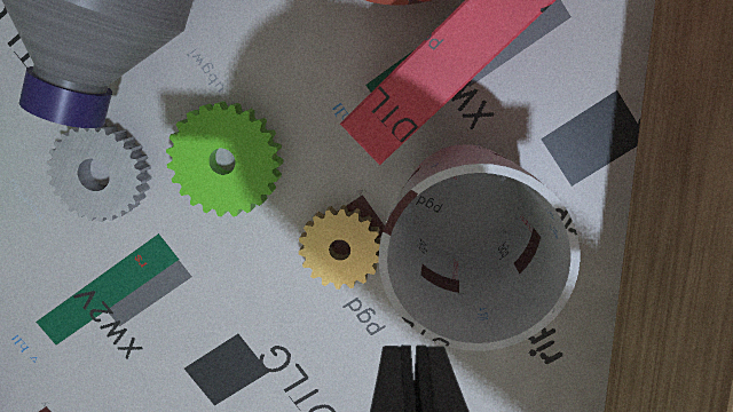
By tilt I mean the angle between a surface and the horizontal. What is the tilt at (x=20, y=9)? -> About 39 degrees.
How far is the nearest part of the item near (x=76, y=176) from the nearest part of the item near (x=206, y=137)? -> About 1 centimetre.
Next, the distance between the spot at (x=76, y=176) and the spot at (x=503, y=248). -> About 19 centimetres.
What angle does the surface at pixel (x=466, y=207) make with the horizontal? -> About 0 degrees.
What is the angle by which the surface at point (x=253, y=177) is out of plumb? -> About 90 degrees.
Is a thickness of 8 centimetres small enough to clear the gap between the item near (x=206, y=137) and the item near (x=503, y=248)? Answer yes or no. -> No.
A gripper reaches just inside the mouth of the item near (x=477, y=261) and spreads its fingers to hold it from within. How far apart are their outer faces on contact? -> About 6 centimetres.
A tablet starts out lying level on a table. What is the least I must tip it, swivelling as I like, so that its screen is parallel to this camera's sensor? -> About 16 degrees.
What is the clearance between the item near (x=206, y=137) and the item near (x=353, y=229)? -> About 2 centimetres.
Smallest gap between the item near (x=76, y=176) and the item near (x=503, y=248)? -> About 11 centimetres.
